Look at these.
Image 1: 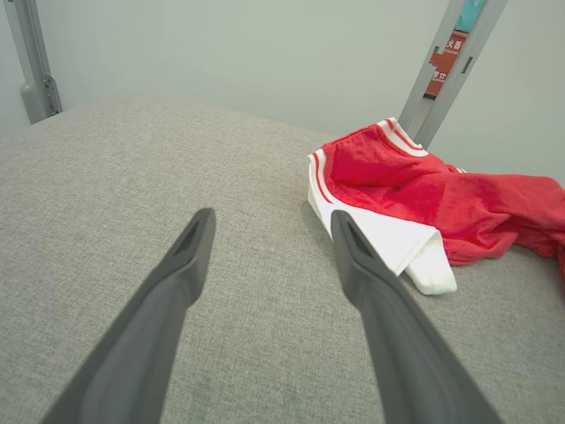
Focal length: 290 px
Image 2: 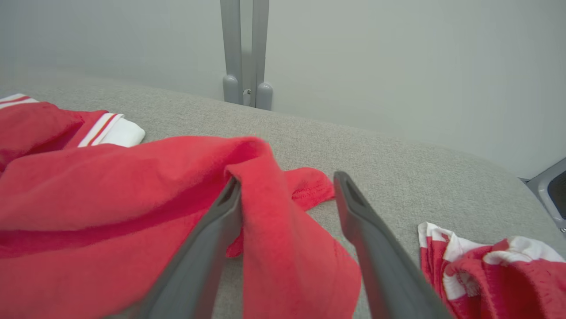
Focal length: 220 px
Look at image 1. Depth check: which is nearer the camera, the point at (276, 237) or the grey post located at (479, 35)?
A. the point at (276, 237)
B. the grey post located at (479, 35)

A

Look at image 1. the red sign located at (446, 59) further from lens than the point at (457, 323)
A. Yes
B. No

A

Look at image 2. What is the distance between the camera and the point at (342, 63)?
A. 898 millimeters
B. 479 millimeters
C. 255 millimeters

B

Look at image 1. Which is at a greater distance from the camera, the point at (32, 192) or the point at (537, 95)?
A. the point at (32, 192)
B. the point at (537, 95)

B

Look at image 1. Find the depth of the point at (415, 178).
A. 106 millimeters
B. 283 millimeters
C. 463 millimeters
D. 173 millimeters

B

